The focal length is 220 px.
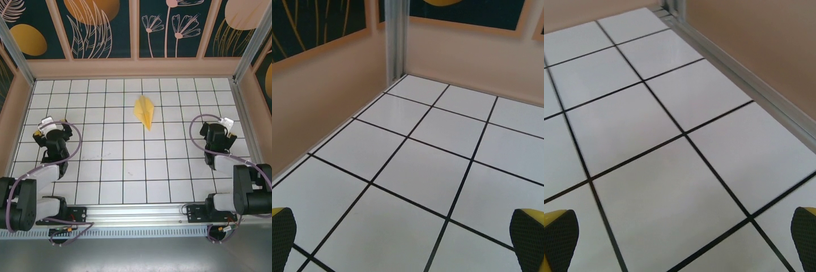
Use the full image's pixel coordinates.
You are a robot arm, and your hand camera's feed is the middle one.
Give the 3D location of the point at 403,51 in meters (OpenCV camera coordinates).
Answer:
(-0.010, -0.198, 0.524)

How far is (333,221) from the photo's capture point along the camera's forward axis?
9.19 inches

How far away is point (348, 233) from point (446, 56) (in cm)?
41.3

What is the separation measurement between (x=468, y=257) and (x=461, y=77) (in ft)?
1.281

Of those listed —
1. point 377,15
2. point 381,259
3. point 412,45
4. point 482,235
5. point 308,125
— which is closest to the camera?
point 381,259

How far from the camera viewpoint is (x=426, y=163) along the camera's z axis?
0.305 m

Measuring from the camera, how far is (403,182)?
0.278m

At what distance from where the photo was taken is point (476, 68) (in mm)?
482

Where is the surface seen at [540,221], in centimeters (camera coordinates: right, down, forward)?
(4.5, 2.9, 7.8)

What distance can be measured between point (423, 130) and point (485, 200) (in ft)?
0.473

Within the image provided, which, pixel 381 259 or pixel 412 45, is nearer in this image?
pixel 381 259

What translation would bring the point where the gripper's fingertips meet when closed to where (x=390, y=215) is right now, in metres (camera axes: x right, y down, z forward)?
(-0.017, 0.052, 0.149)

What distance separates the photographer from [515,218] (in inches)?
3.63

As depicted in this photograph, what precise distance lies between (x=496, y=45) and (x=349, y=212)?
0.403 meters

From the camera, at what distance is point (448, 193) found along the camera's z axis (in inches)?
10.55

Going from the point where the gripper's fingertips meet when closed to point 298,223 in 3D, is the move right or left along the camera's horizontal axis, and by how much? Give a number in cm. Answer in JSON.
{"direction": "left", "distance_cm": 11.4}

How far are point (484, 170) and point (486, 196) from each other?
4.2 centimetres

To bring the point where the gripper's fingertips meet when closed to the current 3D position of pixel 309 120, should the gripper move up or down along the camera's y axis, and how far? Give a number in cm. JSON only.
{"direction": "up", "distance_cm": 5.9}

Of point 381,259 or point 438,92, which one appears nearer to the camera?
point 381,259

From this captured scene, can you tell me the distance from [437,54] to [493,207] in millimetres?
363

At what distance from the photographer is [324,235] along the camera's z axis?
0.726ft

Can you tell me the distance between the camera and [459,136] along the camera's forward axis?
0.352 meters

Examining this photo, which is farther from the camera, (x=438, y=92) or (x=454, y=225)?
(x=438, y=92)

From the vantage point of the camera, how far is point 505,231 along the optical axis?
0.234 meters

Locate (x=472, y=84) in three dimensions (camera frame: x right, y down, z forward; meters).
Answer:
(0.143, -0.115, 0.505)

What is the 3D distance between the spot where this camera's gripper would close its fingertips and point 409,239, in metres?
0.147

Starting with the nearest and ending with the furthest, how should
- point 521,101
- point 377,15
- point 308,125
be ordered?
point 308,125 → point 377,15 → point 521,101
